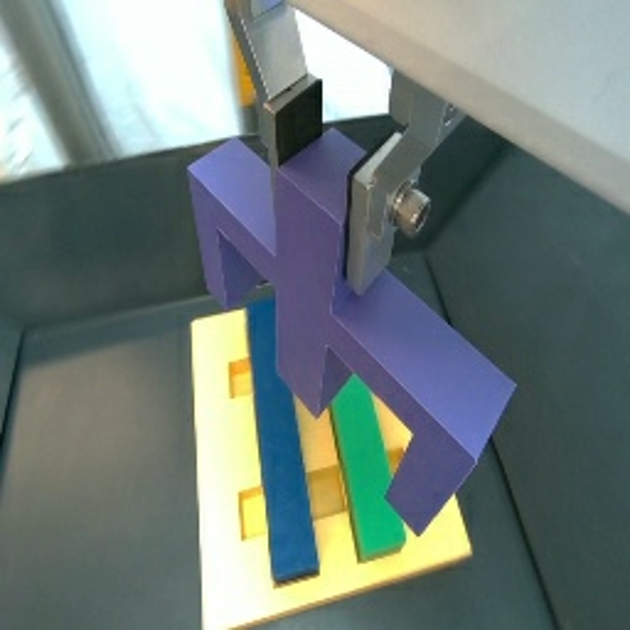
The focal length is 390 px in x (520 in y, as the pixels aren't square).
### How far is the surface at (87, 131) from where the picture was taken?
460 mm.

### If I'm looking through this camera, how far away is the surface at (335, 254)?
129 mm.

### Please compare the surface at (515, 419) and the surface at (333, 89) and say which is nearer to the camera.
The surface at (515, 419).

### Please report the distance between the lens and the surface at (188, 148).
409 mm.

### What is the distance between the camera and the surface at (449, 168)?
475 mm.

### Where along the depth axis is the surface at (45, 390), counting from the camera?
450 mm.

